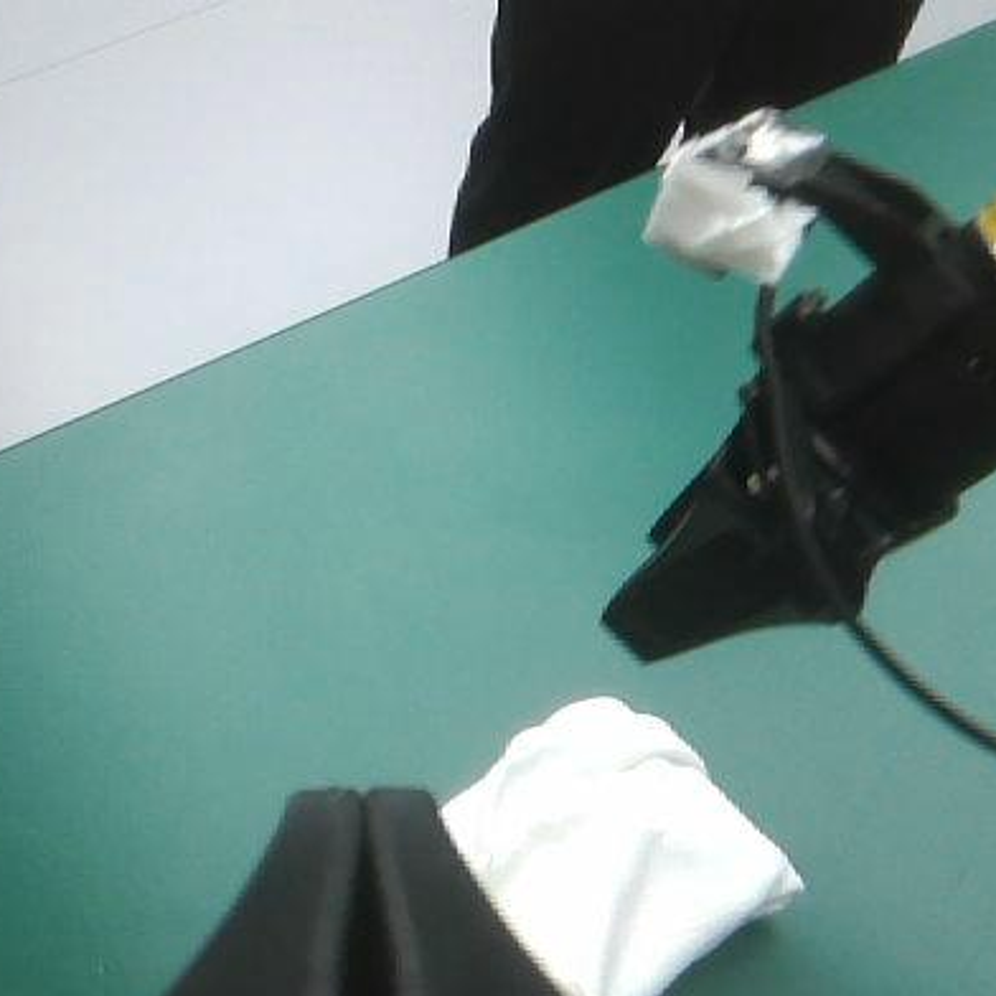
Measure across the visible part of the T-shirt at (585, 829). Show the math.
Physical size ≈ 11.3 cm
Edges: (508, 747), (703, 954)
Size in the image = √((703 − 508)² + (954 − 747)²) = 284 px
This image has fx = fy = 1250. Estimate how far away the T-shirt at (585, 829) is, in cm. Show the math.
Distance = focal length × physical size / size in the image = 1250 × 11.3 / 284 = 49.7 cm
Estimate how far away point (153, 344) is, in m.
1.723
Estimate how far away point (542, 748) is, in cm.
54.5
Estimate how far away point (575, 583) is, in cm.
61.5
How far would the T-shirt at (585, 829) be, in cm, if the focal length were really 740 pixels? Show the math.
Distance = focal length × physical size / size in the image = 740 × 11.3 / 284 = 29.4 cm
